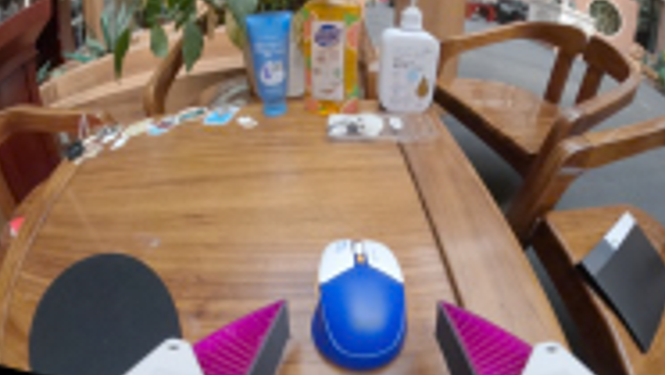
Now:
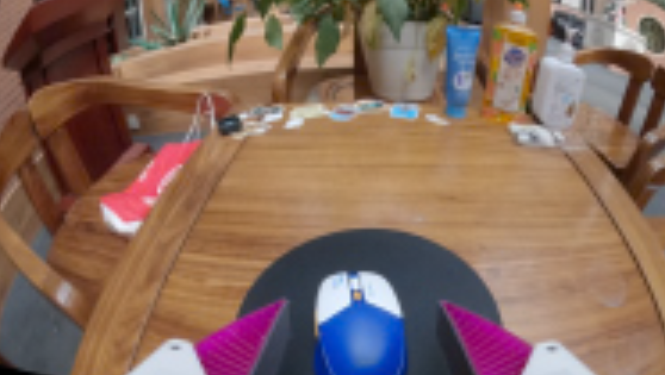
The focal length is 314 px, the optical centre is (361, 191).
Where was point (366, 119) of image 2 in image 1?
[181, 130]
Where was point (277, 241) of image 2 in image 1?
[60, 262]
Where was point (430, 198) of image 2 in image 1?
[179, 218]
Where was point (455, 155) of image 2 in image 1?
[238, 162]
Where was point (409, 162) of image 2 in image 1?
[184, 176]
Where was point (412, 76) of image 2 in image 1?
hidden
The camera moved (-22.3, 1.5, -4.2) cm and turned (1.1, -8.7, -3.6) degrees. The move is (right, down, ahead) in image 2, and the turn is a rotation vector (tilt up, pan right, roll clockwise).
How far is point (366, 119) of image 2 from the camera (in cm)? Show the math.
Match in image 1: (181, 130)
Lens distortion: too large to triangulate
Depth by eye ≈ 50.9 cm
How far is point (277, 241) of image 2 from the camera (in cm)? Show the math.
Match in image 1: (60, 262)
Lens distortion: too large to triangulate
Depth by eye ≈ 29.9 cm
